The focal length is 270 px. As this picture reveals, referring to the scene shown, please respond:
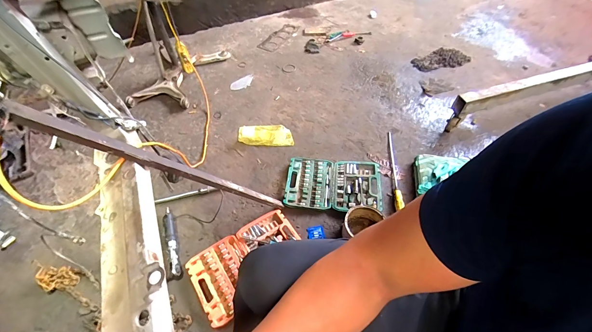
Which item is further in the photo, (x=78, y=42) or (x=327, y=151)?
(x=327, y=151)

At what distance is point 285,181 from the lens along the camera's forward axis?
1.222m

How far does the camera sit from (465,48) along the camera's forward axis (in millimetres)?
1787

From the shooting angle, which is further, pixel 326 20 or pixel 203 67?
pixel 326 20

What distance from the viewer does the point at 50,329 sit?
2.883 ft

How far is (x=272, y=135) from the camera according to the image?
4.411 ft

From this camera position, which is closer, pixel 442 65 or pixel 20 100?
pixel 20 100

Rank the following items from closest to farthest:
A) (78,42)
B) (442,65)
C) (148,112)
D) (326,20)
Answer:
1. (78,42)
2. (148,112)
3. (442,65)
4. (326,20)

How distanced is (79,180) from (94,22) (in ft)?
3.126

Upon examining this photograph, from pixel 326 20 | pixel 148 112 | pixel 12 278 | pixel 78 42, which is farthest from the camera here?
pixel 326 20

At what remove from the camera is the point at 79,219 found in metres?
1.104

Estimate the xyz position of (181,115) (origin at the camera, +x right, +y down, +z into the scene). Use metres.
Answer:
(-0.620, -0.277, 1.487)

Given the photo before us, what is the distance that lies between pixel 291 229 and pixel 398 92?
1.040m

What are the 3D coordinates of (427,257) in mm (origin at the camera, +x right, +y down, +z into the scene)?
(148, 102, 307)

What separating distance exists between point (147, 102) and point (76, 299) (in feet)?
3.378

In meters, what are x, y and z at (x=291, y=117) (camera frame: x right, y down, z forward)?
(-0.022, -0.265, 1.482)

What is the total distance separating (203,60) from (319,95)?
82.1 cm

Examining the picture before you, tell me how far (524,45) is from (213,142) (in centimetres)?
202.2

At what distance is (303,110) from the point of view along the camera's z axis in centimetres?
151.4

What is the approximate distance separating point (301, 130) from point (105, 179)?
930 millimetres

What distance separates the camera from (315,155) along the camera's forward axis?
132.4 centimetres

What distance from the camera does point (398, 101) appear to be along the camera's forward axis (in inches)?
60.61

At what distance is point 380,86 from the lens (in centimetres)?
161.0
